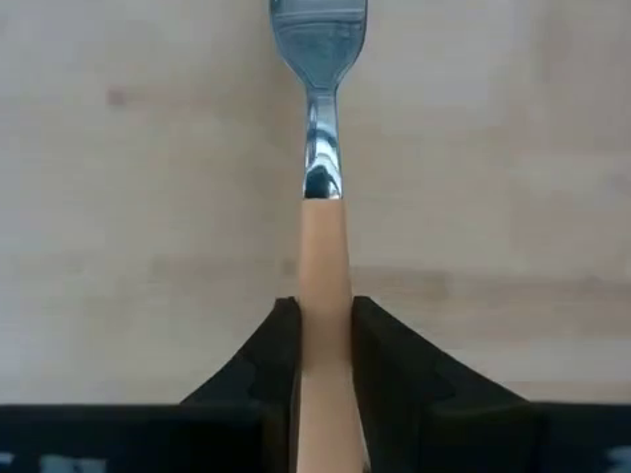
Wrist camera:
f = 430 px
Q: What's the distance from my viewpoint to the fork @ (x=324, y=198) (m)? Round it.
A: 0.10m
Q: What's the distance from my viewpoint to the surface at (x=441, y=223) (m)? Round it.
A: 0.15m
Q: What's the distance from my viewpoint to the surface at (x=335, y=435) (m)? Round it.
A: 0.11m
Q: What's the distance from my viewpoint to the surface at (x=24, y=355) (m)? Round it.
A: 0.14m
Q: What's the distance from my viewpoint to the surface at (x=579, y=45) (m)? Round it.
A: 0.14m
Q: What's the distance from my viewpoint to the surface at (x=254, y=53) (m)? Round it.
A: 0.13m
Q: What is the distance between the camera and the surface at (x=56, y=43) (m)? Round it.
A: 0.12m
